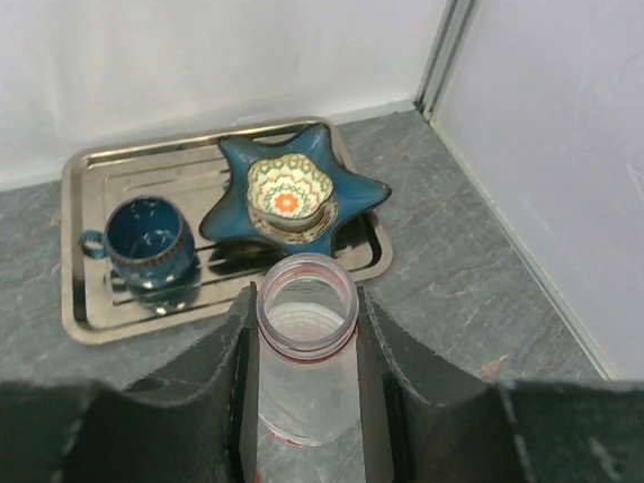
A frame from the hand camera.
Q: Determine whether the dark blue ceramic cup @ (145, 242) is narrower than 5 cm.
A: No
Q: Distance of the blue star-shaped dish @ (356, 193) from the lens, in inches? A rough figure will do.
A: 20 in
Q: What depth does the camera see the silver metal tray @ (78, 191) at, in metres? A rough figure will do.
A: 0.52 m
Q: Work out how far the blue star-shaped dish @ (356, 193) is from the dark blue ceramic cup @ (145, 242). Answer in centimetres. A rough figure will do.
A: 24 cm
